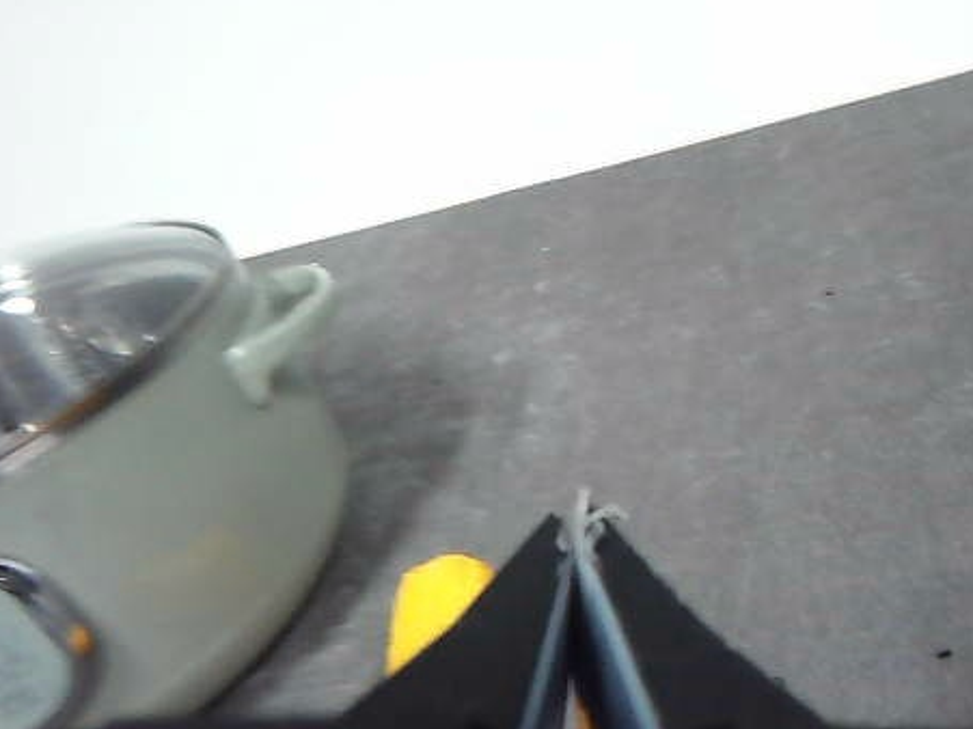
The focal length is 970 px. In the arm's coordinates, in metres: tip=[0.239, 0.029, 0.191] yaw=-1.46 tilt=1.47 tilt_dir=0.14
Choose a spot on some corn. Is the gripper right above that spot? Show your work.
Corn: pixel (434, 609)
Spot straight below the gripper: below the image
Error right in the image ≈ -0.078 m
Error up in the image ≈ 0.128 m
Image right, in the arm's axes = (cos(yaw), sin(yaw)) = (cos(-1.46), sin(-1.46)) = (0.111, -0.994)
Image up, in the arm's axes = (-sin(yaw), cos(yaw)) = (0.994, 0.111)
Move = error right × image right + error up × image up = -0.078 × (0.111, -0.994) + 0.128 × (0.994, 0.111) = (0.119, 0.092) m
Target = tip + move = (0.239, 0.029) + (0.119, 0.092) = (0.358, 0.121) m
Distance to move = √(0.119² + 0.092²) = 0.150 m
Lined up (within 0.02 m)? 0.150 ≥ 0.02, so no
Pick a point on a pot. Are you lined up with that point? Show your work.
Pot: pixel (85, 482)
Spot straight below the gripper: below the image
Error right in the image ≈ -0.182 m
Error up in the image ≈ 0.155 m
Image right, in the arm's axes = (cos(yaw), sin(yaw)) = (cos(-1.46), sin(-1.46)) = (0.111, -0.994)
Image up, in the arm's axes = (-sin(yaw), cos(yaw)) = (0.994, 0.111)
Move = error right × image right + error up × image up = -0.182 × (0.111, -0.994) + 0.155 × (0.994, 0.111) = (0.134, 0.198) m
Target = tip + move = (0.239, 0.029) + (0.134, 0.198) = (0.373, 0.227) m
Distance to move = √(0.134² + 0.198²) = 0.239 m
Lined up (within 0.02 m)? 0.239 ≥ 0.02, so no
